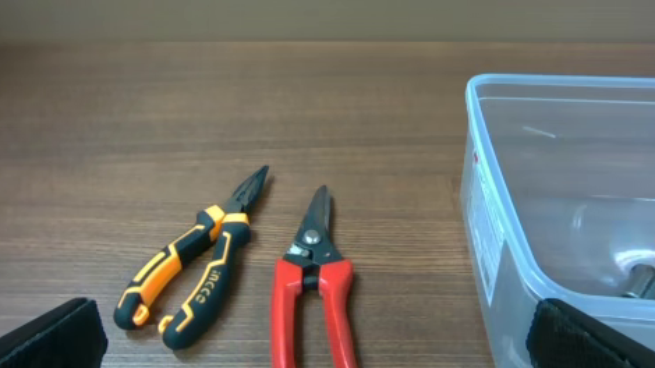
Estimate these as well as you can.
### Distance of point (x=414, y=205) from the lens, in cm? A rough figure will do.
35 centimeters.

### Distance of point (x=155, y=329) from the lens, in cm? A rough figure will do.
27 centimeters.

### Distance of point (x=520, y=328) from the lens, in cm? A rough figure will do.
20 centimeters.

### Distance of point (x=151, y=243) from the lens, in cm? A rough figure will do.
33 centimeters.

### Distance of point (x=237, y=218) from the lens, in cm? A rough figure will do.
33 centimeters.

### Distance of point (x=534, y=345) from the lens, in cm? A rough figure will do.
10 centimeters.

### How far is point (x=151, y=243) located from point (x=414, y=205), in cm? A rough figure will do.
20 centimeters.

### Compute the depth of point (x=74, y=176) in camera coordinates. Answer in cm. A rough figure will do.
39 centimeters.

